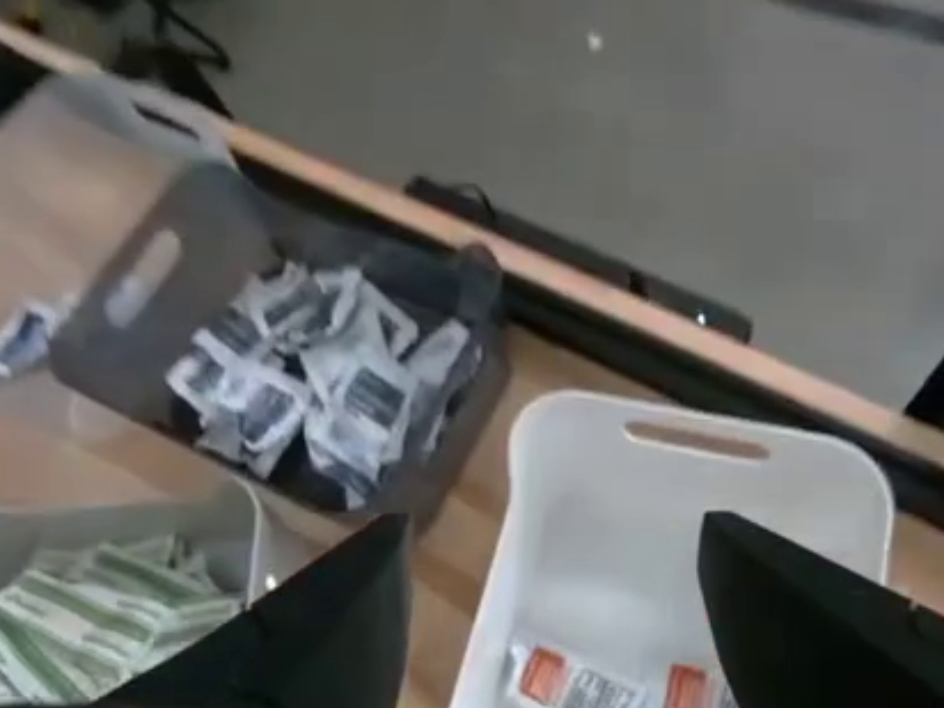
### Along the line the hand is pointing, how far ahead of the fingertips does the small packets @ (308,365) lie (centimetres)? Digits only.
29

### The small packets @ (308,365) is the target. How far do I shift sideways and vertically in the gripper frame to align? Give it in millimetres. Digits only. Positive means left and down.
[113, 59]

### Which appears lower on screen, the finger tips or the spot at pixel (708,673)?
the spot at pixel (708,673)

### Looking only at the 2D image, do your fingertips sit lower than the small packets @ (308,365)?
yes

